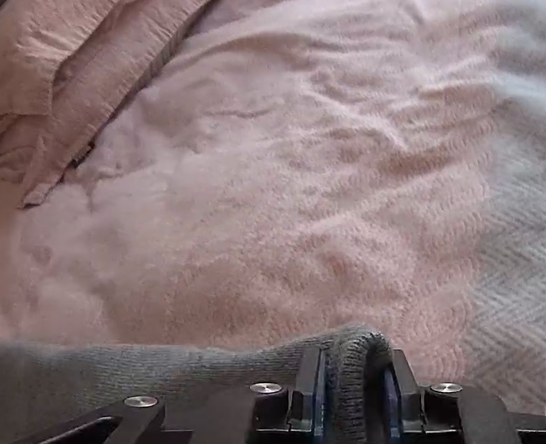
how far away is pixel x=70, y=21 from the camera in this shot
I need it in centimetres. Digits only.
59.8
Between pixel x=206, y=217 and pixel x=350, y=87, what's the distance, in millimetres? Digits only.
159
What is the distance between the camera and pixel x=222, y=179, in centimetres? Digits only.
41.2
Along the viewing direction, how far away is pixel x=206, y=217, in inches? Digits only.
15.1
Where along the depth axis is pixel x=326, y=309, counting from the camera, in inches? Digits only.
11.6
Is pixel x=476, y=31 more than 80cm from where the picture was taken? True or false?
False.
